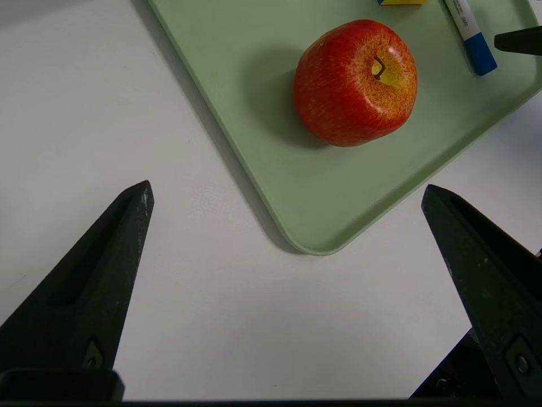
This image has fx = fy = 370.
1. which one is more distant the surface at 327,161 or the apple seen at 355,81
the surface at 327,161
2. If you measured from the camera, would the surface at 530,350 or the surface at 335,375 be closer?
the surface at 530,350
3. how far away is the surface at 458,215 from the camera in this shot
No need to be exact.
approx. 0.11 m
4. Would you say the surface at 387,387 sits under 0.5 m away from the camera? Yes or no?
yes
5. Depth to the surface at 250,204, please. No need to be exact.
approx. 0.25 m
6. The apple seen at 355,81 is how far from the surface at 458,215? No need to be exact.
approx. 0.13 m
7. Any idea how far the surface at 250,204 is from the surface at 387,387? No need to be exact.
approx. 0.18 m
